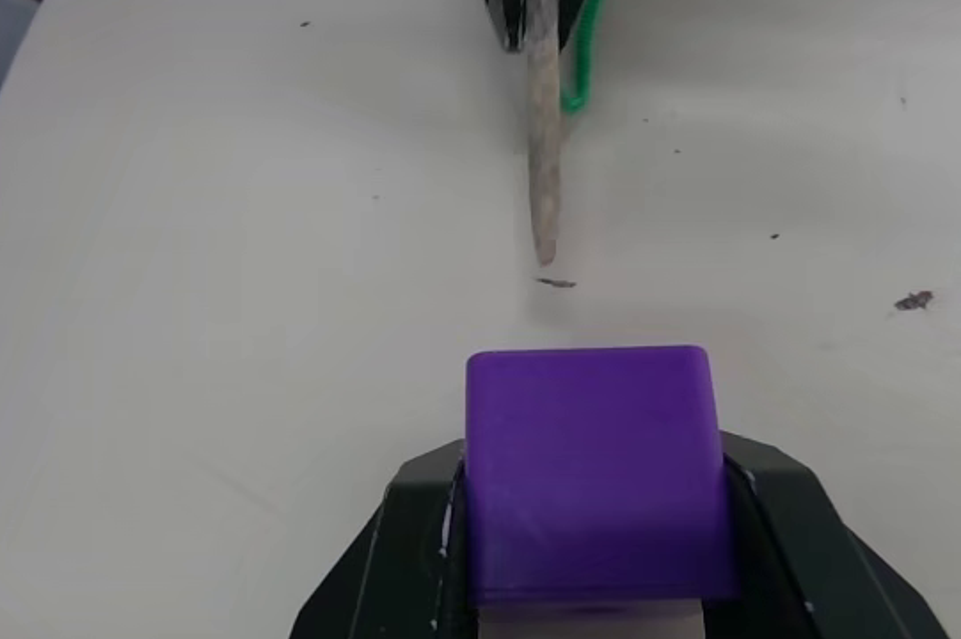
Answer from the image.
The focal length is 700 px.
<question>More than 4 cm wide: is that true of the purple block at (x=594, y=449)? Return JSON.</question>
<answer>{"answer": false}</answer>
